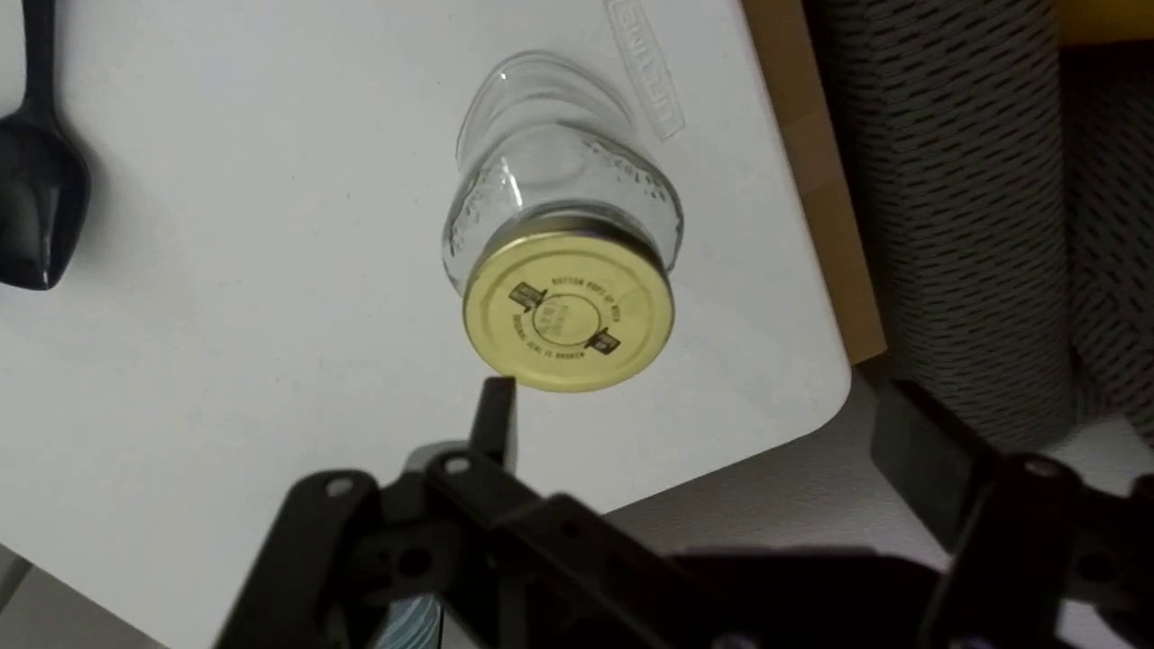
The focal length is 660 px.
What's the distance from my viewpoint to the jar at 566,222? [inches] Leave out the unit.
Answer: 7.6
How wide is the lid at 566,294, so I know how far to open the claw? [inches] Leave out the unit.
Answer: 2.5
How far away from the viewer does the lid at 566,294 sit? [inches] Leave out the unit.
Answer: 7.9
